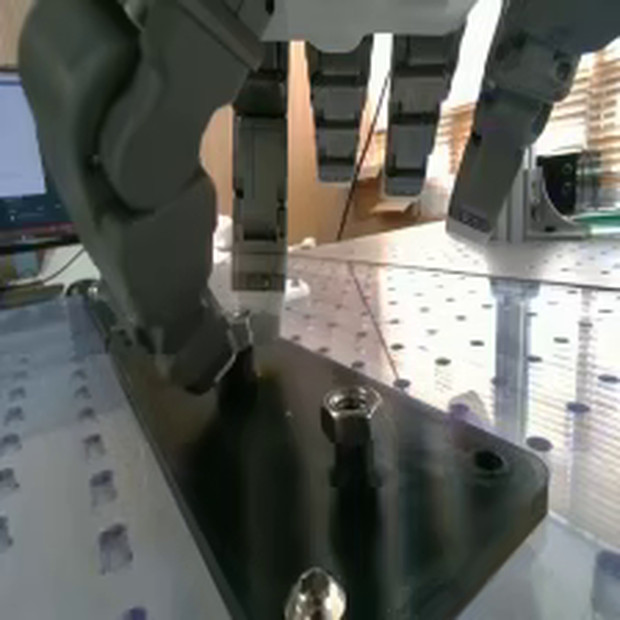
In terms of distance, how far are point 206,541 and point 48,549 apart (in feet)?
0.14

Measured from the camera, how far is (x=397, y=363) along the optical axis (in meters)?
0.16

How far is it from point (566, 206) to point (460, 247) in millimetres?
2076

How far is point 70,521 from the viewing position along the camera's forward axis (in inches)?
3.75

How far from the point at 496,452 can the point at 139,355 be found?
157 mm

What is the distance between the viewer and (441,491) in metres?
0.08

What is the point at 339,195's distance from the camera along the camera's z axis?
10.792 ft

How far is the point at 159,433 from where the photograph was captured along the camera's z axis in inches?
4.60

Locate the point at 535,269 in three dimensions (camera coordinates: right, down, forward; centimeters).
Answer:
(17.0, -2.3, 29.0)

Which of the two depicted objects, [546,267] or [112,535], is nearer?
[112,535]

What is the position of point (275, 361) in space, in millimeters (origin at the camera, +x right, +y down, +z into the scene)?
(-16, 16, 154)

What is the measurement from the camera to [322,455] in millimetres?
96

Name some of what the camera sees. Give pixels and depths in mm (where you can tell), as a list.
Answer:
- larger nut [239, 330]
- smaller nut [352, 402]: 89 mm

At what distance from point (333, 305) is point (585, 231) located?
12.26 inches

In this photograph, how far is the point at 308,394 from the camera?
12.6 centimetres

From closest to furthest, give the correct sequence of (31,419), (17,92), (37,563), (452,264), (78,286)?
(37,563) → (31,419) → (452,264) → (78,286) → (17,92)

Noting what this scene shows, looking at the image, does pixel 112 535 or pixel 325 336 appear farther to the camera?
pixel 325 336

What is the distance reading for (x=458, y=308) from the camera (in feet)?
0.72
